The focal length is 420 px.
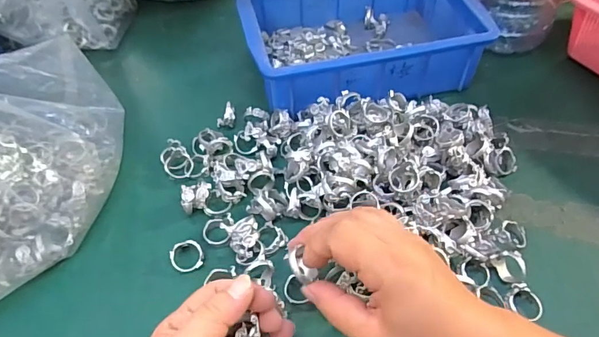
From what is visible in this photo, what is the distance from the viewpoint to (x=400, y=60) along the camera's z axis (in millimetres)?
423

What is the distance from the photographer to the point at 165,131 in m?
0.445

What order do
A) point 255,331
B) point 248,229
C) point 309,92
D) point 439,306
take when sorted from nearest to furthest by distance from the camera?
1. point 439,306
2. point 255,331
3. point 248,229
4. point 309,92

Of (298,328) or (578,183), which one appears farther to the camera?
(578,183)

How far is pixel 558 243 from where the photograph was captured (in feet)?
1.146

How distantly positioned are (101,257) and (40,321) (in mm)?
63

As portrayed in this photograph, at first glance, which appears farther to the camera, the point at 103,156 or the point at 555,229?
the point at 103,156

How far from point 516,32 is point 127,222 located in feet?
1.576

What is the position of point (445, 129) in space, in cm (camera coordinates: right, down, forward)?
(13.9, -3.6, 40.4)

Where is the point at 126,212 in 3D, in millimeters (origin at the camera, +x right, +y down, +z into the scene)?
(-156, 40, 388)

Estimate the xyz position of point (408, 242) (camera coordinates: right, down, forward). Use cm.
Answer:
(6.0, 4.1, 23.1)

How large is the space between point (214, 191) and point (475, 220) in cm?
22.9

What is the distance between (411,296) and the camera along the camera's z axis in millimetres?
214

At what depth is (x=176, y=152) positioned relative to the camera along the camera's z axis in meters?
0.403

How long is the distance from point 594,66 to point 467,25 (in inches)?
5.93

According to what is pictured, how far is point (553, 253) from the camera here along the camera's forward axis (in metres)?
0.345

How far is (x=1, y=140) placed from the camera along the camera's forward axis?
0.369m

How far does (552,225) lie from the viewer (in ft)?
1.178

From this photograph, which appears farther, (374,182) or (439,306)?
(374,182)

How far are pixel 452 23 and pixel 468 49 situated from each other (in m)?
0.073

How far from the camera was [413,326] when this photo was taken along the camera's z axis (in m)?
0.216

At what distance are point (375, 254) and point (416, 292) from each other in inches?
1.12

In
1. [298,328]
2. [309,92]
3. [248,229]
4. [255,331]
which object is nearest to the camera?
[255,331]
